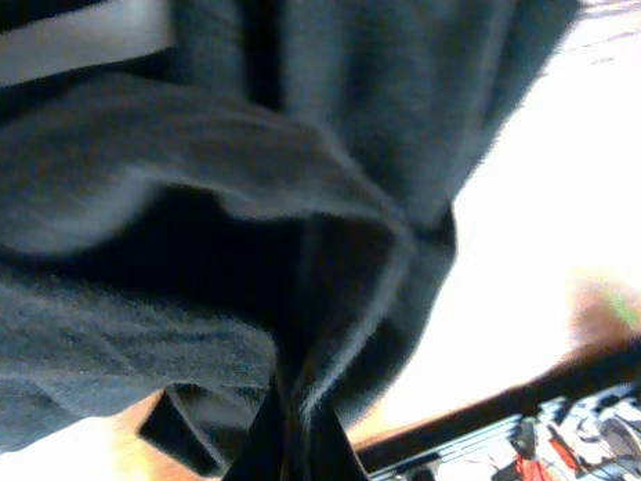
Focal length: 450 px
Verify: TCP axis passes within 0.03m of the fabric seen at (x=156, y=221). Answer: nope
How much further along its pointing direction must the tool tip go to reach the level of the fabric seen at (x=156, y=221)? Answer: 2.2in forward.
